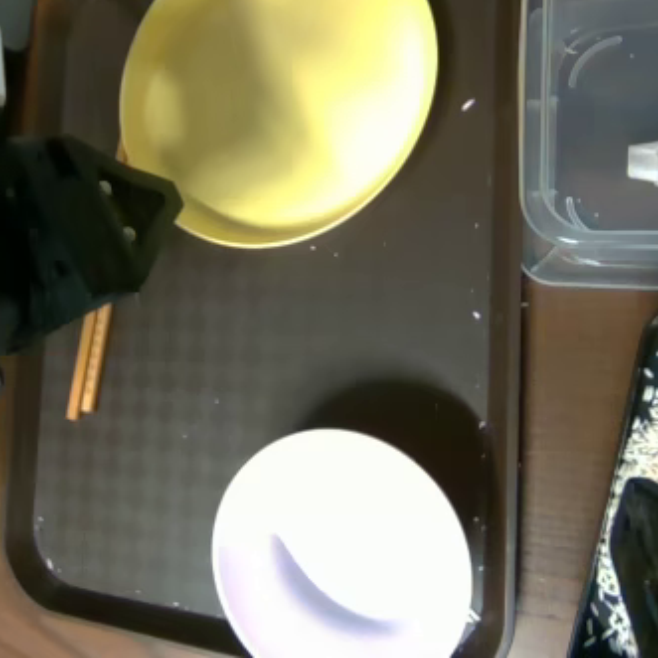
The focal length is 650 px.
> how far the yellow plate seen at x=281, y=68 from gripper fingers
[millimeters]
317 mm
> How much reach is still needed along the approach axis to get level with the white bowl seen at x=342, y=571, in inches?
6.5 in
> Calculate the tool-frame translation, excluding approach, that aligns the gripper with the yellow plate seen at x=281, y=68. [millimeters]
left 5 mm; up 38 mm
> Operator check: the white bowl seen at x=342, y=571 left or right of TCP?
right
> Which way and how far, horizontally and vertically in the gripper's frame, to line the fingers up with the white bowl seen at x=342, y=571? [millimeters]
right 27 mm; down 188 mm
